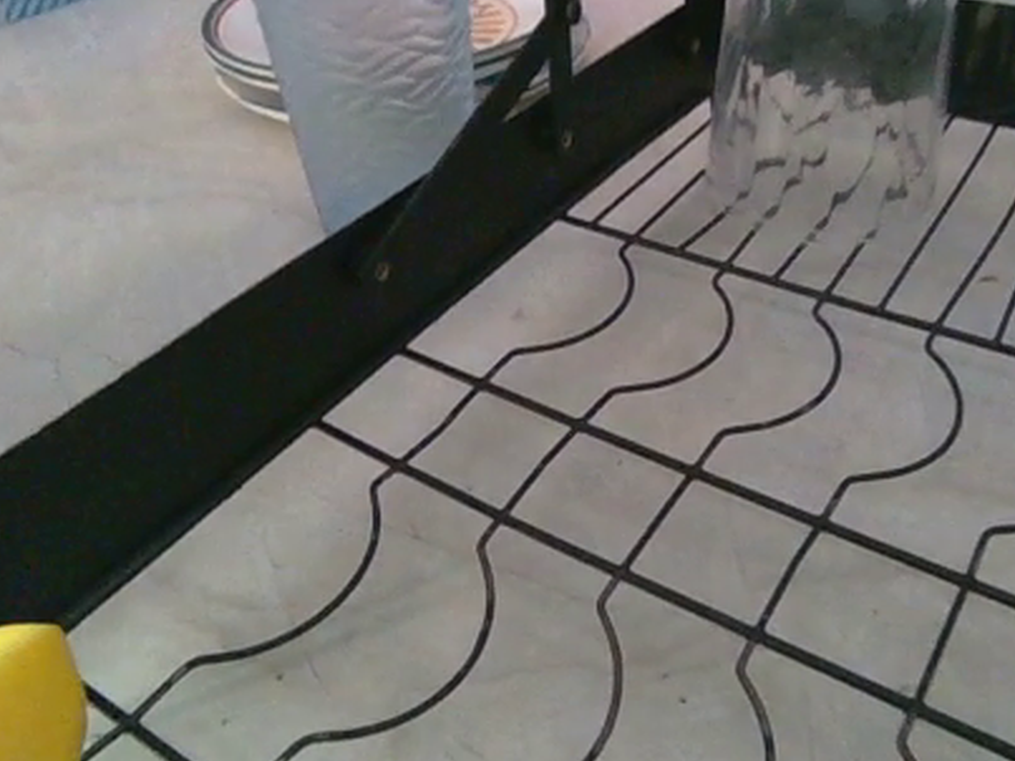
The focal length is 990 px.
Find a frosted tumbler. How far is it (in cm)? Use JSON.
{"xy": [351, 21], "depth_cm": 32.9}
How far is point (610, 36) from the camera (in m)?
0.569
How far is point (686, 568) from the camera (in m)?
0.266
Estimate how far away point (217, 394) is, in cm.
25.3
